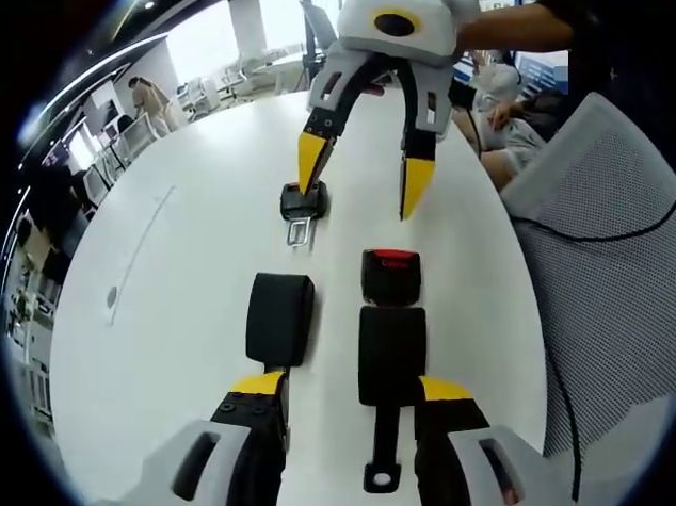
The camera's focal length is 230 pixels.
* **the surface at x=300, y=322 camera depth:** 164 millimeters
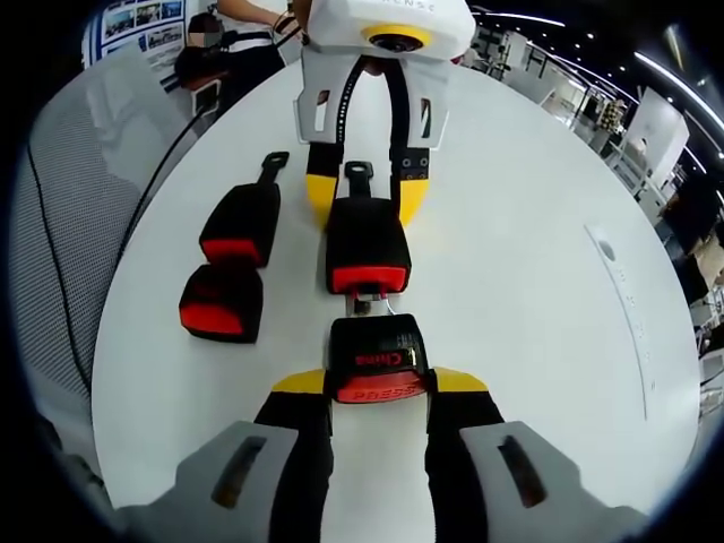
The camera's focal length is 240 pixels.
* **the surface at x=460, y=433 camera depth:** 60 millimeters
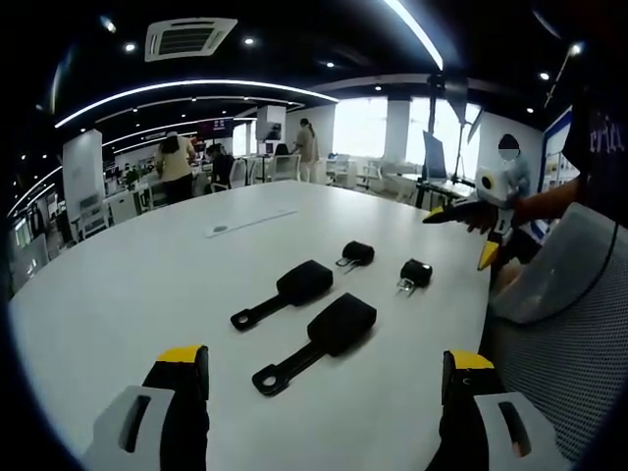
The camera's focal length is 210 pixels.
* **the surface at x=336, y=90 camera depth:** 3969 millimeters
